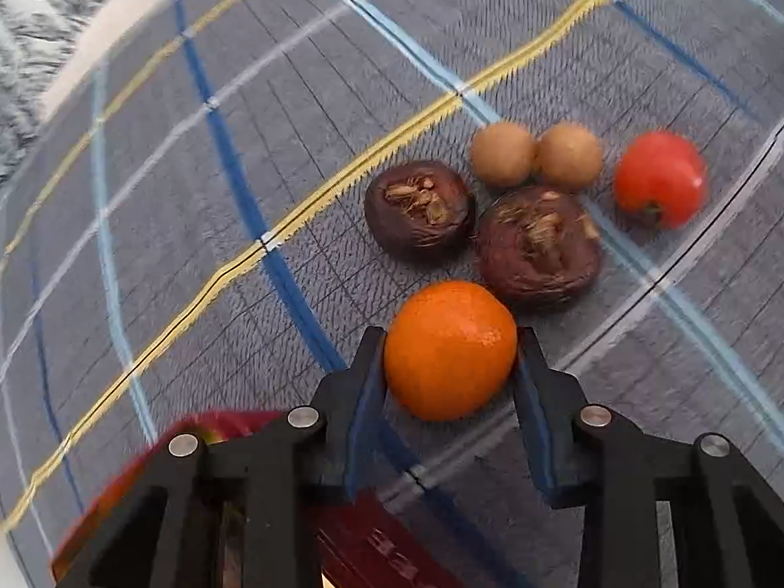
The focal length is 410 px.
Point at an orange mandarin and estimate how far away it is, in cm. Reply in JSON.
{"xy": [450, 349], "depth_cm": 9.7}
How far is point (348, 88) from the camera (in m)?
0.185
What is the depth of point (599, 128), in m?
0.155
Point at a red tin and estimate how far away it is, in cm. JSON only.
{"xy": [400, 575], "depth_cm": 8.6}
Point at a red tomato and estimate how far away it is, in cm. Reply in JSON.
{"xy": [660, 179], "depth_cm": 11.7}
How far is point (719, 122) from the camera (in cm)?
14.6
